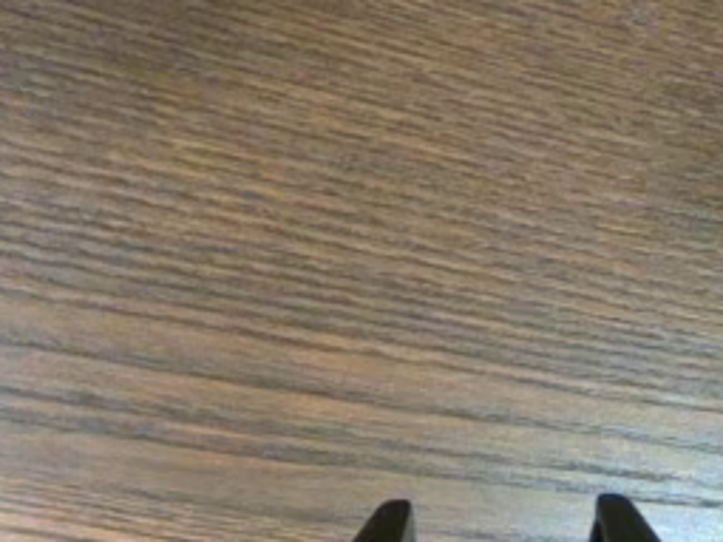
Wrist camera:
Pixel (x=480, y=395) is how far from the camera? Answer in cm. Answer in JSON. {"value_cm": 15.1}
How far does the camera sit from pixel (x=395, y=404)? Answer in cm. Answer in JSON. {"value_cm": 15.1}
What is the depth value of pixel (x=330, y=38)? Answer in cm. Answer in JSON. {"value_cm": 13.8}
